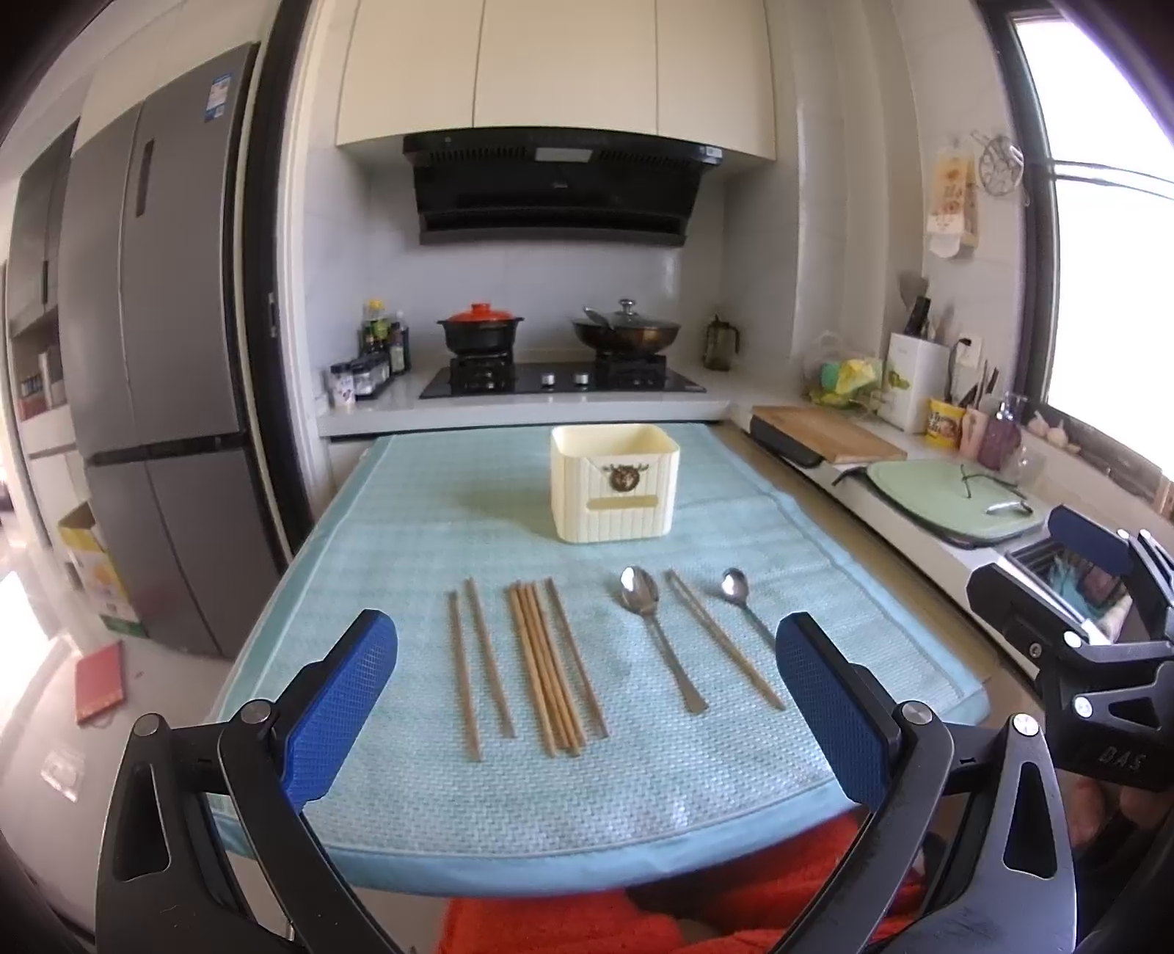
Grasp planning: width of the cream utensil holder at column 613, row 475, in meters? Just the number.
0.162
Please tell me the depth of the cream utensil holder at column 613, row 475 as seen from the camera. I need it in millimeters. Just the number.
563
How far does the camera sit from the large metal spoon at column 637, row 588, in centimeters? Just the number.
48.7
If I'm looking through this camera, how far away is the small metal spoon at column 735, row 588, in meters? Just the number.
0.489
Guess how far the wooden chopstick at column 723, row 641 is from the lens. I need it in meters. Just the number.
0.431
